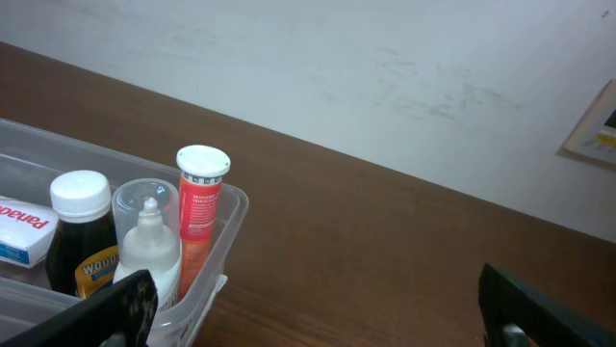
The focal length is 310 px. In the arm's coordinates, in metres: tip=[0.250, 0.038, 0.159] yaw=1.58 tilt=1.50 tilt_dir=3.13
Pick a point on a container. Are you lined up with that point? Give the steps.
Container: pixel (41, 154)
Spot straight below the gripper: below the image
Offset right in the image ≈ -0.209 m
Offset up in the image ≈ 0.172 m
Image right, in the arm's axes = (cos(yaw), sin(yaw)) = (cos(1.58), sin(1.58)) = (-0.009, 1.000)
Image up, in the arm's axes = (-sin(yaw), cos(yaw)) = (-1.000, -0.009)
Move = offset right · image right + offset up · image up = -0.209 · (-0.009, 1.000) + 0.172 · (-1.000, -0.009) = (-0.170, -0.211) m
New position = tip + move = (0.250, 0.038) + (-0.170, -0.211) = (0.080, -0.173) m
Distance to move = √((-0.170)² + (-0.211)²) = 0.271 m
Lined up (within 0.02 m)? 0.271 ≥ 0.02, so no
